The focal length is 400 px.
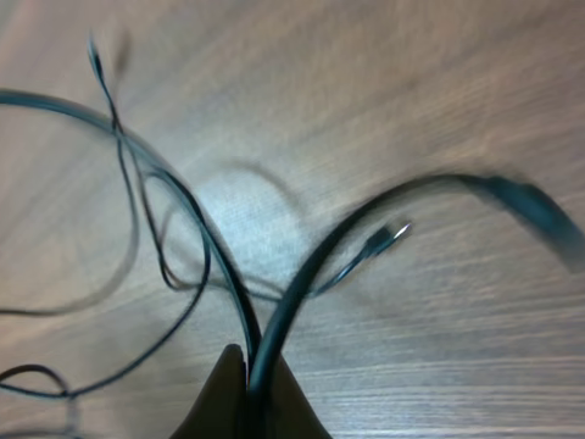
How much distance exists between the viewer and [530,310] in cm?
18.5

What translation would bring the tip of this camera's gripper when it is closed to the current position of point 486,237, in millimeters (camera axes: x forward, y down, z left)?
(98, -26, -99)

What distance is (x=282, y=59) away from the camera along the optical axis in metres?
0.247

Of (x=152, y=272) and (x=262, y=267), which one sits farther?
(x=152, y=272)

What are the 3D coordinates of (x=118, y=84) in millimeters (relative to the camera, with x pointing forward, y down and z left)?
(338, -120, 155)

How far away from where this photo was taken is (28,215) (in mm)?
443

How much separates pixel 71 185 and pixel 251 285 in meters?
0.246

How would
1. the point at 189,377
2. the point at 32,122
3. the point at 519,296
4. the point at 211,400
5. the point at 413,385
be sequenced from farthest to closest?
the point at 32,122 > the point at 189,377 > the point at 413,385 > the point at 519,296 > the point at 211,400

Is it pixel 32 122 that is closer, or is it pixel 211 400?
pixel 211 400

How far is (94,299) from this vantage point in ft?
1.224

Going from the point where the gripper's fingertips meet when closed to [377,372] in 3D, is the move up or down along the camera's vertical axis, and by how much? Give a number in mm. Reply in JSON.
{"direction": "down", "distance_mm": 50}

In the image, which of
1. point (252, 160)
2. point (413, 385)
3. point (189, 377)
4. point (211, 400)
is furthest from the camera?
point (189, 377)

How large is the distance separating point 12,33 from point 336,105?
1.488ft

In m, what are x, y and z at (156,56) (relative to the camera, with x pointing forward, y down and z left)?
(0.309, -0.132, 0.110)

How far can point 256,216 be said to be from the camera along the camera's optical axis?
0.263 m

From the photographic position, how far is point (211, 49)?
278mm

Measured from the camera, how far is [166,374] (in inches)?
12.58

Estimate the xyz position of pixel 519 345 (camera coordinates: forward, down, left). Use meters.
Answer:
(0.187, 0.057, -0.102)

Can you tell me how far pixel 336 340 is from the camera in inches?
9.28

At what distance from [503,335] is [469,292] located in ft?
0.077

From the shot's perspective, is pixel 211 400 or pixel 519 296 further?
pixel 519 296

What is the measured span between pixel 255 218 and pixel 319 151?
0.208 ft

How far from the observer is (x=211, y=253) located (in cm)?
28.6

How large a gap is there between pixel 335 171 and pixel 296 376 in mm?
130

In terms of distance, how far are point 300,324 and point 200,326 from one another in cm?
9.0

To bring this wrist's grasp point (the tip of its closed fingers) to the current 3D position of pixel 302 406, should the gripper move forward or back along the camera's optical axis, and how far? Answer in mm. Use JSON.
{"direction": "back", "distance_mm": 30}

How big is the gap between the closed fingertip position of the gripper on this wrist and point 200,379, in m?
0.231
